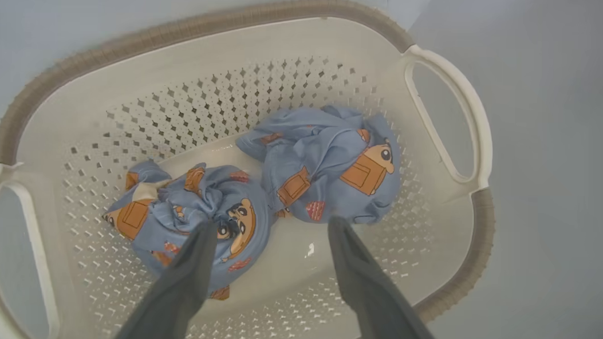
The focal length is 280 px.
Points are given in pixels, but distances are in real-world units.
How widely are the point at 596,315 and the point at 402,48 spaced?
41.2 cm

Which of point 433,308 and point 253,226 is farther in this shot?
point 253,226

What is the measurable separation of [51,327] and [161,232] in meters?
0.08

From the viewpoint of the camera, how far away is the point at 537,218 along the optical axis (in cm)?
36.0

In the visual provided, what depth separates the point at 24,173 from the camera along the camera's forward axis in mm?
160

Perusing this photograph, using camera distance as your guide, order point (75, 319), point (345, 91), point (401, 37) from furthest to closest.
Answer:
point (345, 91)
point (401, 37)
point (75, 319)

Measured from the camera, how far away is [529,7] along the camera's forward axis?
473 millimetres

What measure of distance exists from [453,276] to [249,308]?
0.604 ft

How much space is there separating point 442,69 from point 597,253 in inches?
14.66

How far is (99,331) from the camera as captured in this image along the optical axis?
163 mm

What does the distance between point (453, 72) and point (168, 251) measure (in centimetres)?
23.4

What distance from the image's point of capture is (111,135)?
23.0cm

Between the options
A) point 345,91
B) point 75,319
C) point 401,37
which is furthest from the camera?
point 345,91

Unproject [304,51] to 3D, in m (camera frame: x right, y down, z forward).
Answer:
(0.003, -0.099, 0.247)

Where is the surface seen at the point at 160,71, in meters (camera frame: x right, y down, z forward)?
(-0.105, -0.073, 0.209)

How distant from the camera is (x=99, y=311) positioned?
172mm

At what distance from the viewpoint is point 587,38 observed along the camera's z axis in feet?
1.56

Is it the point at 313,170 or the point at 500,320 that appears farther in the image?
the point at 500,320

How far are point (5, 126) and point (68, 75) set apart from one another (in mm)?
49

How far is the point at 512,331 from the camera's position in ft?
1.02

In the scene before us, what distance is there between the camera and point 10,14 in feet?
0.46

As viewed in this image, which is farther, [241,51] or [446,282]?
[241,51]

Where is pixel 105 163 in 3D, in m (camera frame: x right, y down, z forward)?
(-0.172, -0.006, 0.236)
